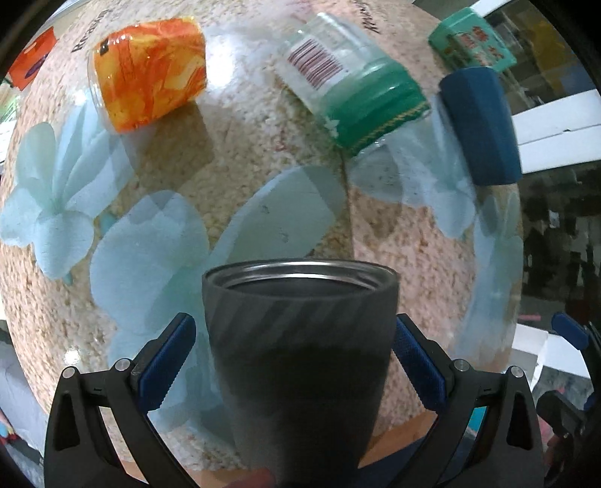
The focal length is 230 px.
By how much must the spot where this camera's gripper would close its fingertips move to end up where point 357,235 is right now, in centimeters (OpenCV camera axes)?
(4.0, -4.4, 1.6)

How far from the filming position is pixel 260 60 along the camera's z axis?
12.6 centimetres

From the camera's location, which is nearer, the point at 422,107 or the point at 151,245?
the point at 422,107

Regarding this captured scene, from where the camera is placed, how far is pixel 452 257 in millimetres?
173

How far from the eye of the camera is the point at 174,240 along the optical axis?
119 millimetres

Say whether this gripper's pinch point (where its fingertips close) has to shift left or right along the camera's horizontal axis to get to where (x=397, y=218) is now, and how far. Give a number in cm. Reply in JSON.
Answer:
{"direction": "right", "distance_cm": 7.3}

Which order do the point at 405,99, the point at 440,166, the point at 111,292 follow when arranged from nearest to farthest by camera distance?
the point at 405,99 → the point at 111,292 → the point at 440,166

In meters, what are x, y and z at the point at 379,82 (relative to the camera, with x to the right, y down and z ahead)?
(0.039, -0.079, 0.082)

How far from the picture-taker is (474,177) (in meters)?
0.178

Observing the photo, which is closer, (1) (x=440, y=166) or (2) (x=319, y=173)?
(2) (x=319, y=173)

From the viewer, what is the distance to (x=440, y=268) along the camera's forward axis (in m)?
0.169

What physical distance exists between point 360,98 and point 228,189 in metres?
0.087

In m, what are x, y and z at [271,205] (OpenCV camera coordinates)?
(-0.014, -0.026, 0.132)

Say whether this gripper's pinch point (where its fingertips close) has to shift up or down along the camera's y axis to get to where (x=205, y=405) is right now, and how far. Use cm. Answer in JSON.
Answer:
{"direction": "down", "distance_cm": 7.2}

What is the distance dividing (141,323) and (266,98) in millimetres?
165

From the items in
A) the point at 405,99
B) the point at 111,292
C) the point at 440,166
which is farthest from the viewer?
the point at 440,166

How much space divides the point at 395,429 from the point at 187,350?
8.54 inches

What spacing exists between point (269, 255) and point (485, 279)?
23.6cm

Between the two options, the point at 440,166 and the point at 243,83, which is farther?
the point at 440,166

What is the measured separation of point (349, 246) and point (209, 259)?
0.283ft

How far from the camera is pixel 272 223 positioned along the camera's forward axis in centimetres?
13.3

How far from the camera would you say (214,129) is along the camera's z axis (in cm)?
12.2

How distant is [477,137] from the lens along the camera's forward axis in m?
0.151

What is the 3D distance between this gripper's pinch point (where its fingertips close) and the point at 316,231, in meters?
0.049

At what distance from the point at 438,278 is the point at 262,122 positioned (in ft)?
0.594

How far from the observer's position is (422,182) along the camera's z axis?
16.2 centimetres

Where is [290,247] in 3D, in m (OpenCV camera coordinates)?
(-0.004, -0.002, 0.136)
